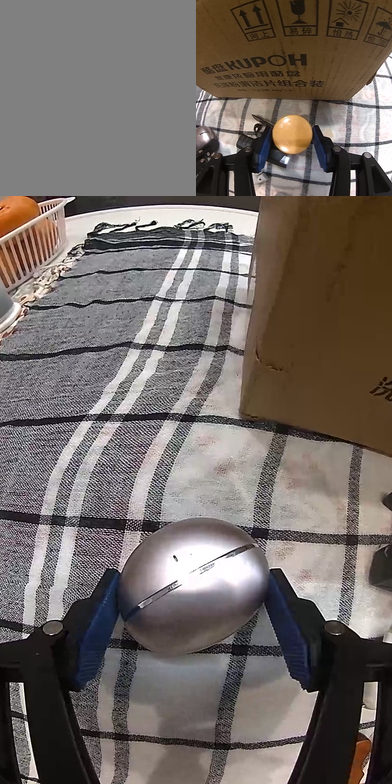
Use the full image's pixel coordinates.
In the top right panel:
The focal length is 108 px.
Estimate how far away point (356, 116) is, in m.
0.132
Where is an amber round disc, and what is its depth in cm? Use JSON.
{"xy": [292, 134], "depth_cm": 10.2}
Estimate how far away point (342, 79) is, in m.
0.082
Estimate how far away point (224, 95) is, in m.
0.150
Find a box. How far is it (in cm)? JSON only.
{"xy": [286, 46], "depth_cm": 5.5}
